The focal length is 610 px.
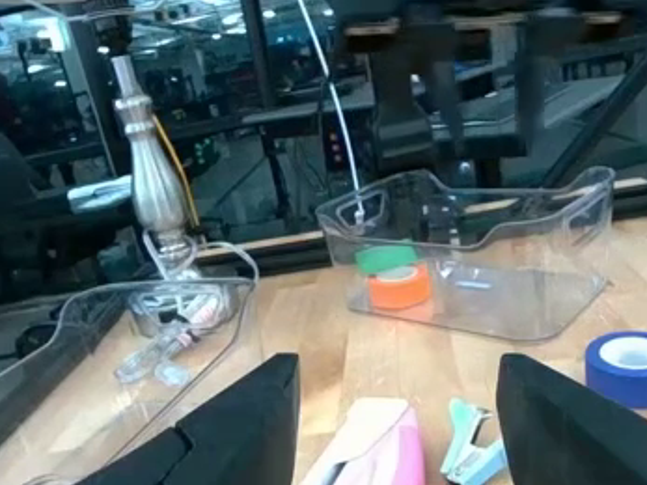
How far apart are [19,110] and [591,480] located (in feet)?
13.037

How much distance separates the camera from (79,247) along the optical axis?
2964 mm

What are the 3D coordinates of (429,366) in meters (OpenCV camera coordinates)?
(0.086, 0.101, 0.484)

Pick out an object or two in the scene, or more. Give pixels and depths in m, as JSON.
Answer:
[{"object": "orange roll", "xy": [399, 290], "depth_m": 0.564}]

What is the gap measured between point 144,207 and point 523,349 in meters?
0.411

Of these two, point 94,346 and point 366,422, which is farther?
point 94,346

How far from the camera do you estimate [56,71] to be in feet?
11.467

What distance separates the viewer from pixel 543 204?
25.01 inches

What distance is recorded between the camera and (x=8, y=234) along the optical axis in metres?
2.206

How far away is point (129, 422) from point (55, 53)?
349.3 centimetres

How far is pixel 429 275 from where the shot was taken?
1.748 ft

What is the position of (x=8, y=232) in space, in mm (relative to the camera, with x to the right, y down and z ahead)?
(-1103, -34, 2138)

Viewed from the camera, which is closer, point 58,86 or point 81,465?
point 81,465

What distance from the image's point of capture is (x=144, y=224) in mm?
658

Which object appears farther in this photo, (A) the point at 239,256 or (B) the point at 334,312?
(A) the point at 239,256

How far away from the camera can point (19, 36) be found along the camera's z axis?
136.30 inches

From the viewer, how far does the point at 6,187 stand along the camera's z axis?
2.170 meters

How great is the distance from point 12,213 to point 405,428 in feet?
6.976
